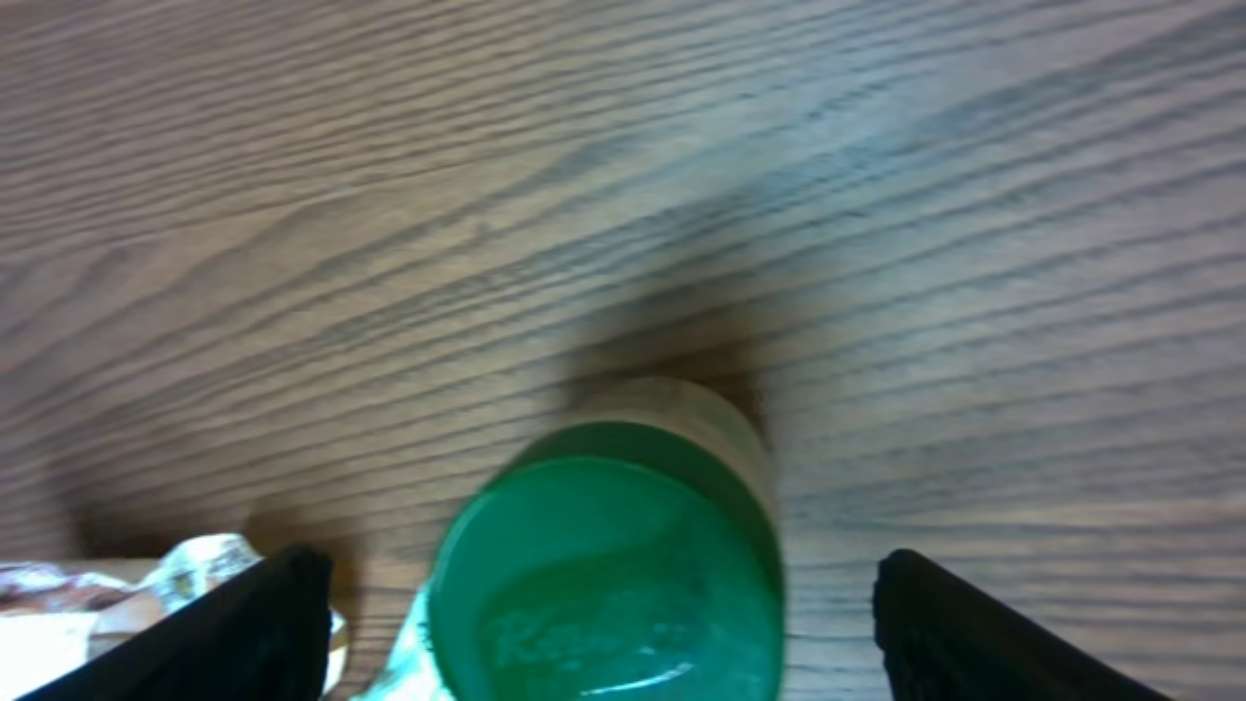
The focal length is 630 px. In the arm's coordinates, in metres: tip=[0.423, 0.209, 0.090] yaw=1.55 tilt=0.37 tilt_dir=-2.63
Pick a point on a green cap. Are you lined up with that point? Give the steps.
Green cap: pixel (608, 573)
Where the gripper would land: (629, 549)
Offset right in the image: about -0.004 m
Offset up in the image: about -0.004 m
Image right, in the arm's axes = (cos(yaw), sin(yaw)) = (cos(1.55), sin(1.55)) = (0.021, 1.000)
Image up, in the arm's axes = (-sin(yaw), cos(yaw)) = (-1.000, 0.021)
Move = offset right * image right + offset up * image up = -0.004 * (0.021, 1.000) + (-0.004) * (-1.000, 0.021) = (0.004, -0.004) m
Target = tip + move = (0.423, 0.209) + (0.004, -0.004) = (0.427, 0.205) m
Distance to move = sqrt(0.004^2 + (-0.004)^2) = 0.006 m
Lined up (within 0.02 m)? 0.006 < 0.02, so yes
